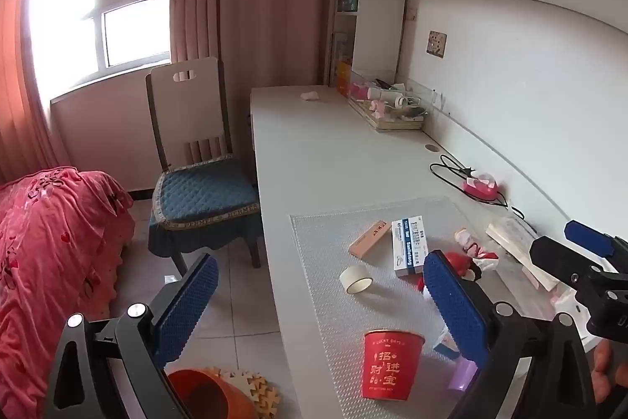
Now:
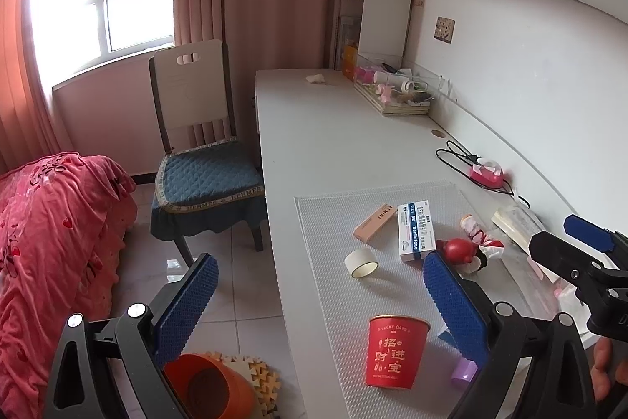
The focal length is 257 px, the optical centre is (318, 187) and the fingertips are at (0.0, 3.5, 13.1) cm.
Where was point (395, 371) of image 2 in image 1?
[390, 383]
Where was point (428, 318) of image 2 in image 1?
[423, 331]
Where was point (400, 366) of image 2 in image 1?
[395, 378]
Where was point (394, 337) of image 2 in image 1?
[388, 350]
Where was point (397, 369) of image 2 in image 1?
[392, 381]
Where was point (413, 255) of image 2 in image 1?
[407, 270]
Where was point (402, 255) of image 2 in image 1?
[397, 271]
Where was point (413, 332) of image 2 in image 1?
[408, 345]
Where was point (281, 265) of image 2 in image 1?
[277, 280]
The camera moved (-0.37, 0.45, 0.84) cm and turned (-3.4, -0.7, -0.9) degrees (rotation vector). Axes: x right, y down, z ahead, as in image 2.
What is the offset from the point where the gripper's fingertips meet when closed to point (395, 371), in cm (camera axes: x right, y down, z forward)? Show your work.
In image 1: (390, 383)
Lens distortion: too large to triangulate
Depth ≈ 19.6 cm
Right of the camera ≈ 7.5 cm
Down from the camera ≈ 17.9 cm
Offset = (right, down, depth) - fingertips = (7.5, 17.9, 19.6) - (0.0, 3.5, 13.1) = (7.5, 14.4, 6.5) cm
Between the fingers? no
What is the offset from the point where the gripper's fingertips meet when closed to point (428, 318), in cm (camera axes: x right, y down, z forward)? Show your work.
In image 1: (423, 331)
Lens distortion: too large to triangulate
Depth ≈ 29.0 cm
Right of the camera ≈ 14.8 cm
Down from the camera ≈ 17.5 cm
Offset = (right, down, depth) - fingertips = (14.8, 17.5, 29.0) - (0.0, 3.5, 13.1) = (14.8, 14.0, 15.9) cm
Between the fingers? no
